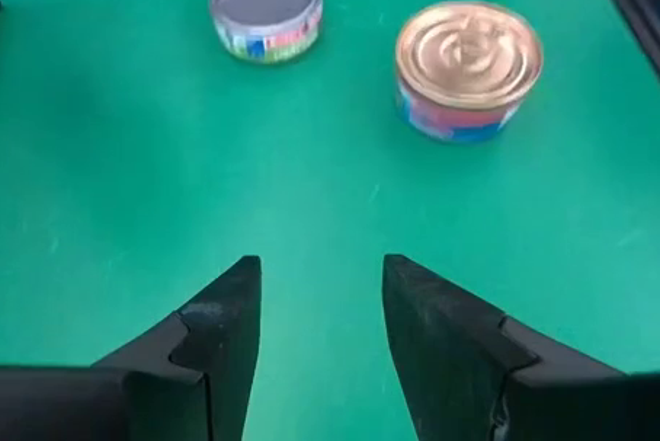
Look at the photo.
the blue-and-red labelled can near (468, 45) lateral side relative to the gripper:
Right
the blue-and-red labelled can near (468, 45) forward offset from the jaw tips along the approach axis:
202 millimeters
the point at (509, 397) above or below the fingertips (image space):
Below
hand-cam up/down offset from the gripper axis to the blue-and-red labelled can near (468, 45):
43 millimeters up
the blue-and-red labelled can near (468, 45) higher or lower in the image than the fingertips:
Higher
